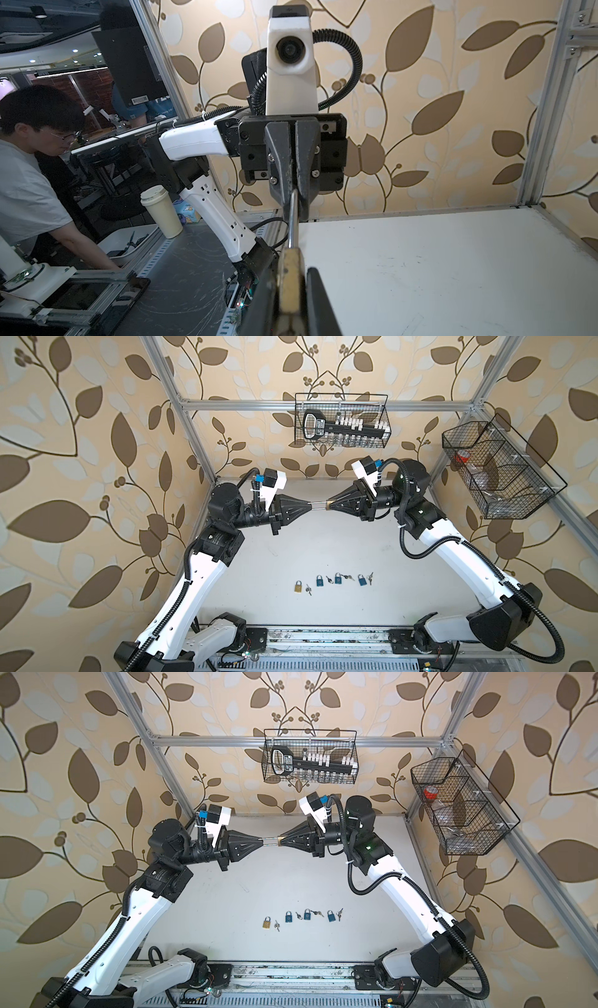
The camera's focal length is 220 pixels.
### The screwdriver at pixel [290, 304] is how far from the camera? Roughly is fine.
77 mm

